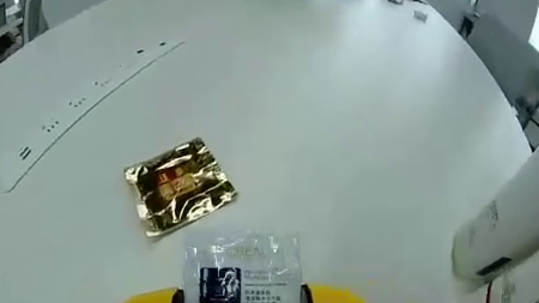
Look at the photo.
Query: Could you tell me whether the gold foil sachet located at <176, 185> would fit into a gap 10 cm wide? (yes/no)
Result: Yes
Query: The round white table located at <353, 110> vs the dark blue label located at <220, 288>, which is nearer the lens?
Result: The dark blue label
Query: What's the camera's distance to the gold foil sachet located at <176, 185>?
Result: About 168 mm
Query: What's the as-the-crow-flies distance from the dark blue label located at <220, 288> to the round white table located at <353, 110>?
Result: About 192 mm
